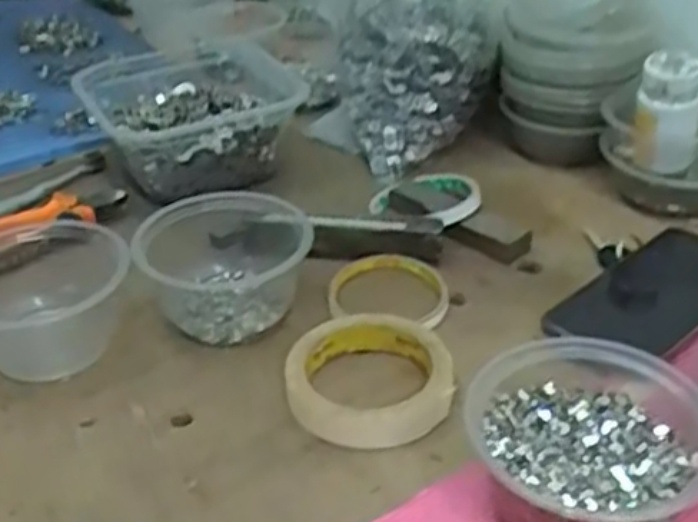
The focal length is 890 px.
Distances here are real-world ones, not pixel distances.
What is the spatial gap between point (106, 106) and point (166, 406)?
365 millimetres

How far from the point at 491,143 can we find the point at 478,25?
0.341 feet

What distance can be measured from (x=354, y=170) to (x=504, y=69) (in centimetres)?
17.0

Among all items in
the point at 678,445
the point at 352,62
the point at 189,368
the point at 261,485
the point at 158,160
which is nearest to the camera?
the point at 678,445

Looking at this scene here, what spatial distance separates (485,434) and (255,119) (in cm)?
39.0

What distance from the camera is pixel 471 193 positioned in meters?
0.691

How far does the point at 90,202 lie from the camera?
70.6cm

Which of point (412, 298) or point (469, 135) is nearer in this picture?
point (412, 298)

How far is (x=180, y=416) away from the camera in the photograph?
52.4cm

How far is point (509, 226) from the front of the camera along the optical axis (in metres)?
0.673

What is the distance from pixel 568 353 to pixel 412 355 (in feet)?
0.397

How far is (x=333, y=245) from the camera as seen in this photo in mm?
653

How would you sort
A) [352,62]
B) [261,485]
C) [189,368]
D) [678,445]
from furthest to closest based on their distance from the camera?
[352,62]
[189,368]
[261,485]
[678,445]

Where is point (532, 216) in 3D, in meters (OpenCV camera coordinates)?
(0.143, -0.035, 0.700)

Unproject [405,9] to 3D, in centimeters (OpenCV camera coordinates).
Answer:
(5.0, -22.1, 78.0)

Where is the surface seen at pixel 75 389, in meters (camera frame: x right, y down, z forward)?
(-0.167, 0.078, 0.540)

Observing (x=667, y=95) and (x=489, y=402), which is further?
(x=667, y=95)

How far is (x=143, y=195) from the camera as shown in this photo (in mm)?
740

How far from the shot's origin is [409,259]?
0.647 meters

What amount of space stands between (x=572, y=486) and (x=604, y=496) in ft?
0.047

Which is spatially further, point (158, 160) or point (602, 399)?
point (158, 160)

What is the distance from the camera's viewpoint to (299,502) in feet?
1.556

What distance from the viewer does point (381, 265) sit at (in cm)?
65.1
